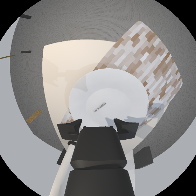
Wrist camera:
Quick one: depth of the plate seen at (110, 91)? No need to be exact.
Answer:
That's 19 cm.
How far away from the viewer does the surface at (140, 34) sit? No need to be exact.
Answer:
It's about 11 cm away.
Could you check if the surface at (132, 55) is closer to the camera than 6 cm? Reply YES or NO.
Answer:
NO
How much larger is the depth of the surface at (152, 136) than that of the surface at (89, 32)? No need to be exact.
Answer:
My estimate is 67 cm.
